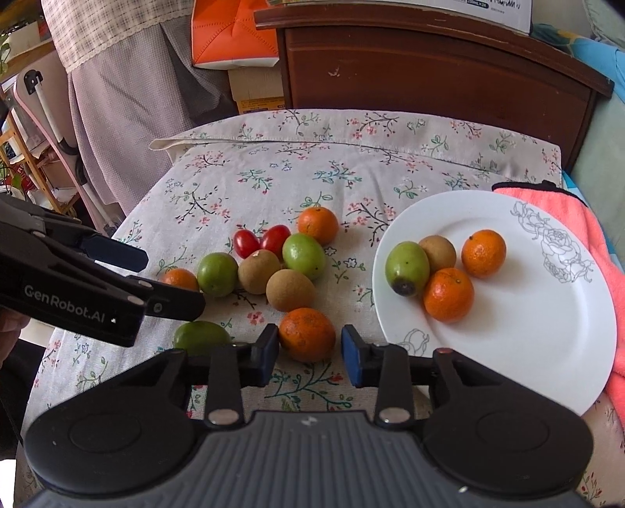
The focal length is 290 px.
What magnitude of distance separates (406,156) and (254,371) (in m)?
0.299

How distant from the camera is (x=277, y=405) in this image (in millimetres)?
146

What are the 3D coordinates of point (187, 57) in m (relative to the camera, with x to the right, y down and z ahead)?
(-0.217, -0.370, 0.394)

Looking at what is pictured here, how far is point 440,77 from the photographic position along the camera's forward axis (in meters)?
0.279

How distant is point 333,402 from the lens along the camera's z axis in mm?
145

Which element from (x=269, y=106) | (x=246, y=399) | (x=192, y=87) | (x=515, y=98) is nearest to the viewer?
(x=246, y=399)

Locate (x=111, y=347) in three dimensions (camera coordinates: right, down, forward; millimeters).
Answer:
(-146, 63, 174)

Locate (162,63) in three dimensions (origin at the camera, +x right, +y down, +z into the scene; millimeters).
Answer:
(-259, -353, 378)

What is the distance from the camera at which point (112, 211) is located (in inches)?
25.95

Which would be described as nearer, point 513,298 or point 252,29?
point 513,298

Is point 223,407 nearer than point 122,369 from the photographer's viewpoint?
Yes

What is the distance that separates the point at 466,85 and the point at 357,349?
1.167ft

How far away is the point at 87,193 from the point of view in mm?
588

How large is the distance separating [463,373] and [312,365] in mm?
100

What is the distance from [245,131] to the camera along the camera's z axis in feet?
1.174

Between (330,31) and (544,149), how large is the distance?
32.2cm

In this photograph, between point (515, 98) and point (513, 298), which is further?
point (515, 98)

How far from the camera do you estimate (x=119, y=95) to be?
1.295ft

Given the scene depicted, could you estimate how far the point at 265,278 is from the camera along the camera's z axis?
18.4cm

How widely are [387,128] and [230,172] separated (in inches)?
7.47

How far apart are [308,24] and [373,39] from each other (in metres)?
0.080

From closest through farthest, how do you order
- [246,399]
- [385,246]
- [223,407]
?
[223,407] < [246,399] < [385,246]

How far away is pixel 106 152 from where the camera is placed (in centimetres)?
46.3
